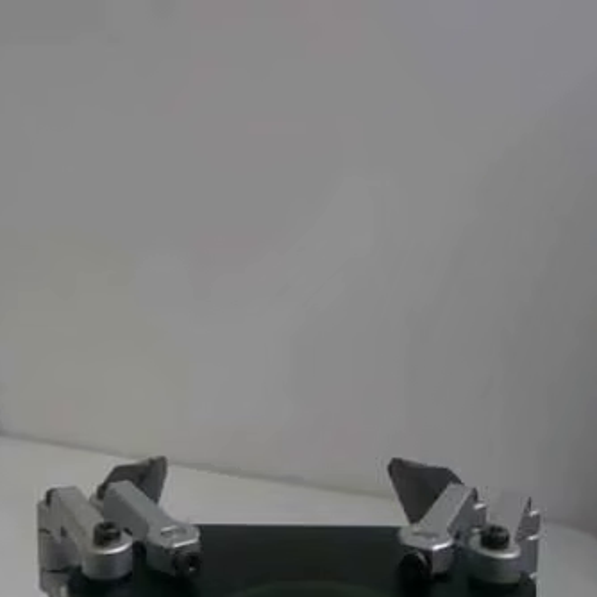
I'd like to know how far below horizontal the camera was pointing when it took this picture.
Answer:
1 degree.
